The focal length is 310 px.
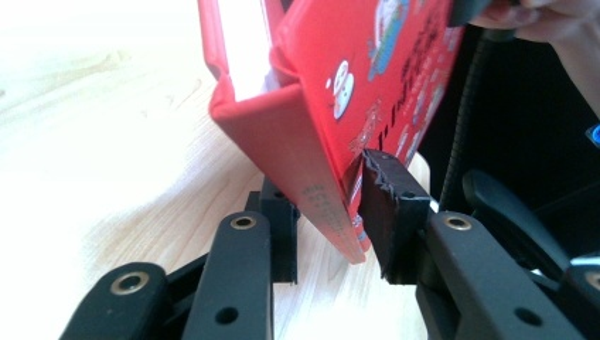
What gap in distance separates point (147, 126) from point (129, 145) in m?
0.027

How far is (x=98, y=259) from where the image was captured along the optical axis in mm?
187

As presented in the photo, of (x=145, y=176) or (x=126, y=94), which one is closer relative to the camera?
(x=145, y=176)

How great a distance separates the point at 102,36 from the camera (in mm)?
291

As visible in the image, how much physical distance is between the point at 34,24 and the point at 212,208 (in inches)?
8.46

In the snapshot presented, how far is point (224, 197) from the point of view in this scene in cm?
26.7

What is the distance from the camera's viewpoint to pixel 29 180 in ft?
0.624

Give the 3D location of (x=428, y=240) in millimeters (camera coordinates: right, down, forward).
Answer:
(31, 17, 73)

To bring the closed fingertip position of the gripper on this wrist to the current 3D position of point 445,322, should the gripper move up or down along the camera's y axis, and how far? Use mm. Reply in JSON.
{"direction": "down", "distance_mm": 31}

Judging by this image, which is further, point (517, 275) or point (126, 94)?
point (126, 94)

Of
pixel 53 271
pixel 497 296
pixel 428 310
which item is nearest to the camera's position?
pixel 497 296

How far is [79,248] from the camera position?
18.5cm

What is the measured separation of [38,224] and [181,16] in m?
0.304

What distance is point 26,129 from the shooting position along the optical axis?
20.6 cm

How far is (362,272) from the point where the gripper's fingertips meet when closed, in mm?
231

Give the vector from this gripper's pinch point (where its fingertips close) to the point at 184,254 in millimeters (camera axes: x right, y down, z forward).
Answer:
(-93, 58, 108)

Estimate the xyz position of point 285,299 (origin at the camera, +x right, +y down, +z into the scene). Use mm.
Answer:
(-12, 103, 245)

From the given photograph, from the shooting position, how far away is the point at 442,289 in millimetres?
71

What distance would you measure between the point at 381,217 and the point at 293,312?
18.8 cm

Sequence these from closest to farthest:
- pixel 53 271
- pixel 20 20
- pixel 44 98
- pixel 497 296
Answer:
pixel 497 296
pixel 53 271
pixel 44 98
pixel 20 20

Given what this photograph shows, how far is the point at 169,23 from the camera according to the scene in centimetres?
36.1

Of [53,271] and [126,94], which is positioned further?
[126,94]

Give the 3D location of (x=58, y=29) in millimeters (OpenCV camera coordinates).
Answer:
(-211, -123, 267)

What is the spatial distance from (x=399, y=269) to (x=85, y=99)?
0.879 ft

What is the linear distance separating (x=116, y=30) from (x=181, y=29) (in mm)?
81

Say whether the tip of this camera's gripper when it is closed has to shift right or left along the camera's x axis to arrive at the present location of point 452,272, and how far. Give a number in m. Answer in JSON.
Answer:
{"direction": "right", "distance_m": 0.020}

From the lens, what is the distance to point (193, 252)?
22.4 centimetres
